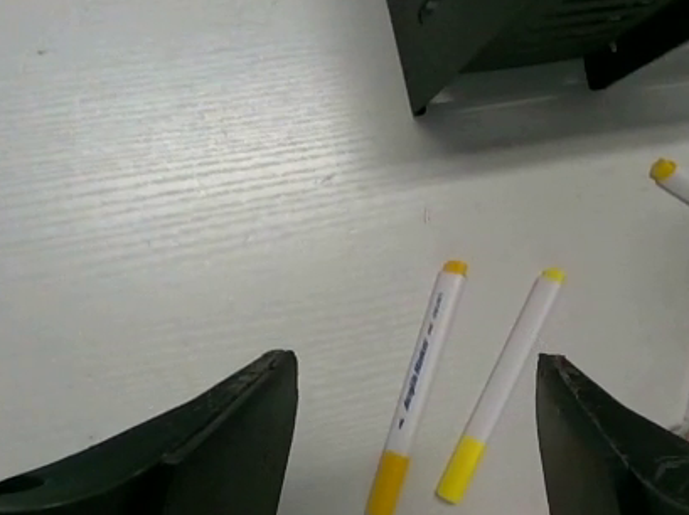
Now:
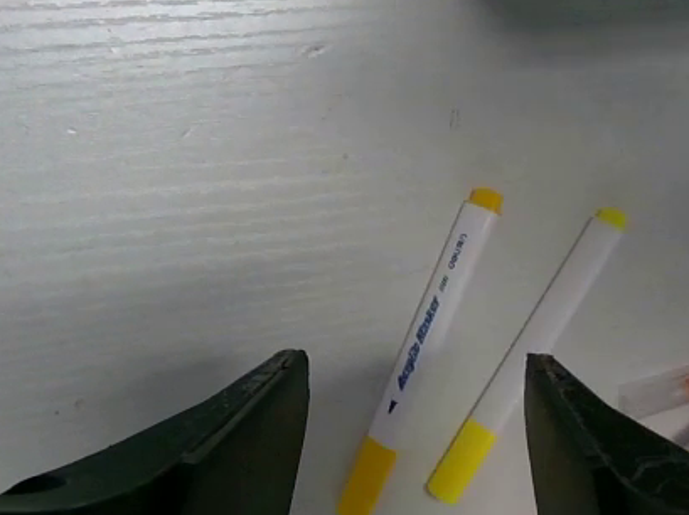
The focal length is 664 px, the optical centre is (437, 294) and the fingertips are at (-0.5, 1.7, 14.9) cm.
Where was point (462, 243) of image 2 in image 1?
[440, 299]
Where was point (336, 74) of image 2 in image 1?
[341, 194]
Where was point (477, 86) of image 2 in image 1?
[439, 193]
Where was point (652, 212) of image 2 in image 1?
[584, 269]
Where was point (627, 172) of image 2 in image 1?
[560, 242]
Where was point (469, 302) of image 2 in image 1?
[450, 342]
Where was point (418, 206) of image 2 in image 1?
[404, 278]
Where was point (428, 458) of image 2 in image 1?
[436, 466]
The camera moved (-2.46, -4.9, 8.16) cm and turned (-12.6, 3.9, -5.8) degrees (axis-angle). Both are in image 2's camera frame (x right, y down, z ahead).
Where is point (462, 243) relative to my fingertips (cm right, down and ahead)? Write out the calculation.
Same point in image 1: (440, 299)
Lens distortion: small
Without the rotation = (440, 299) rotated by (12.6, -3.9, 5.8) degrees = (401, 149)
Shift in y = 149 - 243 = -94 px
Pixels from centre = 149 - 294 = -145 px
Depth = (focal length × move down - pixels from centre × move ahead) / shift = (664 × (-4.9) - (-145) × 8.16) / (-94) = (-3253.6 - (-1183.2)) / (-94) = -2070.4 / (-94) = 22.0 cm
Right of the camera = (x - centre x) × depth / focal length = (462 - 437) × 22.0 / 664 = 0.8 cm
Down from the camera = (y - centre y) × depth / focal length = (243 - 294) × 22.0 / 664 = -1.7 cm
From the fingertips = (right, down, depth) - fingertips = (0.8, -1.7, 22.0) - (-0.5, 1.7, 14.9) = (1.3, -3.4, 7.1) cm
Between the fingers? no
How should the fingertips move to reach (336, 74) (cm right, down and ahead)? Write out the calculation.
Same point in image 1: (341, 194)
Lens distortion: small
Without the rotation = (341, 194) rotated by (12.6, -3.9, 5.8) degrees = (306, 22)
Shift in y = 22 - 74 = -52 px
Pixels from centre = 22 - 294 = -272 px
Depth = (focal length × move down - pixels from centre × move ahead) / shift = (664 × (-4.9) - (-272) × 8.16) / (-52) = (-3253.6 - (-2219.52)) / (-52) = -1034.08 / (-52) = 19.9 cm
Right of the camera = (x - centre x) × depth / focal length = (336 - 437) × 19.9 / 664 = -3.0 cm
Down from the camera = (y - centre y) × depth / focal length = (74 - 294) × 19.9 / 664 = -6.6 cm
From the fingertips = (right, down, depth) - fingertips = (-3.0, -6.6, 19.9) - (-0.5, 1.7, 14.9) = (-2.5, -8.3, 5.0) cm
Between the fingers? no
